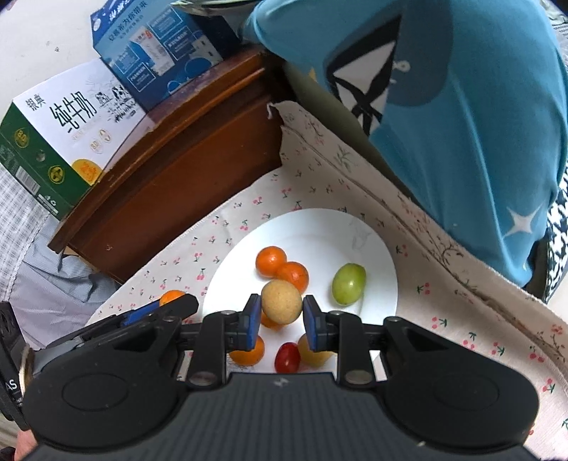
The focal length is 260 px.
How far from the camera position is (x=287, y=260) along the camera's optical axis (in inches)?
11.08

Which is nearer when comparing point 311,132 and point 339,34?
point 339,34

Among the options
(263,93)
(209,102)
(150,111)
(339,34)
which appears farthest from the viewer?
(150,111)

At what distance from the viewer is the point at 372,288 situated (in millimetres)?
210

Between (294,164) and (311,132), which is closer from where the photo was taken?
(311,132)

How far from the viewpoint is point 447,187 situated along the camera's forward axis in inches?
4.35

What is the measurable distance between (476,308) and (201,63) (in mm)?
559

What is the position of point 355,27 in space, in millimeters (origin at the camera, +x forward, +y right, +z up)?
(94, 37, 104)

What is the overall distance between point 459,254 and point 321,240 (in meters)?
0.15

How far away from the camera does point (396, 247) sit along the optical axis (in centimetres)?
22.4

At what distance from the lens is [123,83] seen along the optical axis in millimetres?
449

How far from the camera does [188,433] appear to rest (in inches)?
1.49

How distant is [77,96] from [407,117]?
1.657ft

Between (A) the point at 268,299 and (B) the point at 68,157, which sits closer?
(A) the point at 268,299

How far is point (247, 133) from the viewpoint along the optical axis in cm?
34.5

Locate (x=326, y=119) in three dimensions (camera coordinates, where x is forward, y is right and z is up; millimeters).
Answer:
(233, 45, 116)

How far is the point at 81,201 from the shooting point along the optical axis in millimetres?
314

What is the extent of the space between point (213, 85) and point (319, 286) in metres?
0.26

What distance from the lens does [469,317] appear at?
15.7cm

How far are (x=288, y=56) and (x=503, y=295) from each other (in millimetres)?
267

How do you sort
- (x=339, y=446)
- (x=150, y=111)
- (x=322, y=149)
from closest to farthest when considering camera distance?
(x=339, y=446)
(x=322, y=149)
(x=150, y=111)

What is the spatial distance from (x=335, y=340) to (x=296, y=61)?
0.23m

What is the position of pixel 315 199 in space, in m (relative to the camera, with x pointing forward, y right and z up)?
(0.320, 0.043, 0.049)
